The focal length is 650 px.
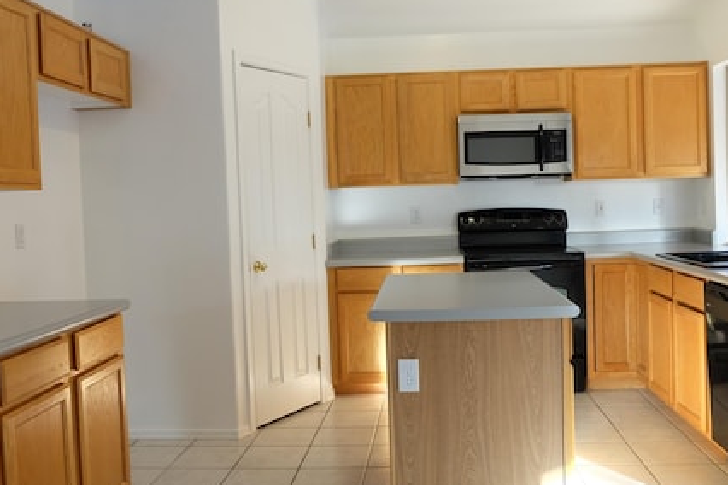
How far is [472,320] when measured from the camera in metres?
2.14

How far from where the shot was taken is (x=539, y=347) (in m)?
2.19

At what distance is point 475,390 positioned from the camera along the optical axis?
2.20 meters

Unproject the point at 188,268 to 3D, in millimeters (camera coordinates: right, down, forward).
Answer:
(-937, 141, 3489)

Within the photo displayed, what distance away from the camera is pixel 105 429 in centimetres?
249

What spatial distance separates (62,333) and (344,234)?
2764 millimetres

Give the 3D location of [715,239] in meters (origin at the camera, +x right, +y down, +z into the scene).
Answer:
(2.41, -0.02, 4.36)

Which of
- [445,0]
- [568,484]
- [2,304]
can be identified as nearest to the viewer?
[568,484]

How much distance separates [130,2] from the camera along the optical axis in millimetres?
3436

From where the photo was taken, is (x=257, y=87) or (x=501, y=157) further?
(x=501, y=157)

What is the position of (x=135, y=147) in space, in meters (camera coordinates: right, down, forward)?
(-1.21, -0.51, 3.46)

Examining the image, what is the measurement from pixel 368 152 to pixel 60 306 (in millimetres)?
2436

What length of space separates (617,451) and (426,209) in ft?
7.25

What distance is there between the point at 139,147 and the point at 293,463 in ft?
5.97

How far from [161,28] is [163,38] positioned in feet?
0.18

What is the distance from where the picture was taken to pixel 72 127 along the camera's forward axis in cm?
343

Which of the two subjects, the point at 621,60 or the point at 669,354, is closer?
the point at 669,354

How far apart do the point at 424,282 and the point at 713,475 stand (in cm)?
155

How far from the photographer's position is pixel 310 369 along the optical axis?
4.04 meters

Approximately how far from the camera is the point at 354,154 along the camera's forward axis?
4455 mm

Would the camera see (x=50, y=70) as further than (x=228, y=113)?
No

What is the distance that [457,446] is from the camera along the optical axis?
87.3 inches

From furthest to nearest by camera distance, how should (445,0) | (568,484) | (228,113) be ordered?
(445,0), (228,113), (568,484)
